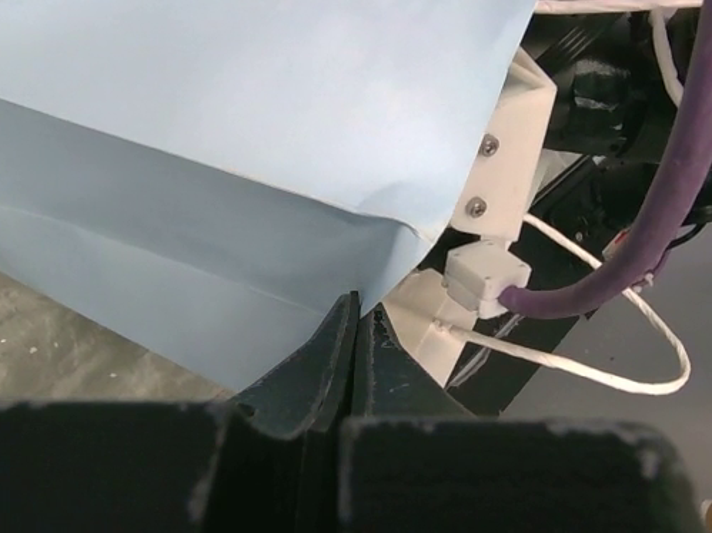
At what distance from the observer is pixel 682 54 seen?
17.2cm

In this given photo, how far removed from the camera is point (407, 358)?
3.95 inches

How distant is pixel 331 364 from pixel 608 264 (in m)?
0.061

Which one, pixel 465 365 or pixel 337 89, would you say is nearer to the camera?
pixel 337 89

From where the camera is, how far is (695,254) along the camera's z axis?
668mm

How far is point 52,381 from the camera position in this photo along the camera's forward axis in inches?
12.74

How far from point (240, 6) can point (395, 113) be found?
0.177ft

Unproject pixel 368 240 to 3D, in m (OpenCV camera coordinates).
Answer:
(0.003, -0.006, 0.132)

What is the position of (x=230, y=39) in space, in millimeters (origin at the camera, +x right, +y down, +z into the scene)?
(-33, -60, 146)

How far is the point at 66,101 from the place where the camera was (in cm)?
16.3

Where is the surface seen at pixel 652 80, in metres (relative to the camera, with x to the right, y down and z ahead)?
(0.107, -0.067, 0.191)

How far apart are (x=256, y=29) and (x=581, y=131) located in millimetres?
126

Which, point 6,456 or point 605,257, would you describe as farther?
point 605,257

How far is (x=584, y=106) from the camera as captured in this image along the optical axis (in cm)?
19.6

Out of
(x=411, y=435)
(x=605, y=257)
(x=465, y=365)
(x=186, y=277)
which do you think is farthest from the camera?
(x=605, y=257)

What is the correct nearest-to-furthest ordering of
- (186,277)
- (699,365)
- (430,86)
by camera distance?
(430,86)
(186,277)
(699,365)

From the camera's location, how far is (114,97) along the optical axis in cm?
15.6

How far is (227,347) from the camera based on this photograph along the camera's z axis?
0.209m

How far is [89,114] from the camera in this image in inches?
6.33

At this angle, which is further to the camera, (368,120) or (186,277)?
(186,277)

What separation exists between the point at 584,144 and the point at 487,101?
100mm

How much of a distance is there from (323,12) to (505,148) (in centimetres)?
6.0

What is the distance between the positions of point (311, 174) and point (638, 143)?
142mm
